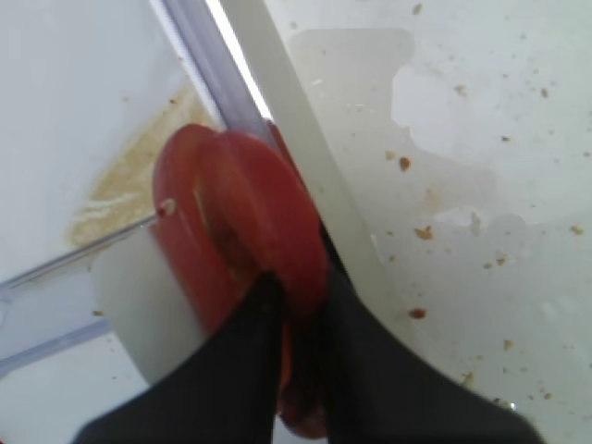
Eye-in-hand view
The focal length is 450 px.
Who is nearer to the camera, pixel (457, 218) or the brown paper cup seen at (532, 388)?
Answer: no brown paper cup in view
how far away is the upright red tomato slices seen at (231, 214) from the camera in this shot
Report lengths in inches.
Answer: roughly 4.2 inches
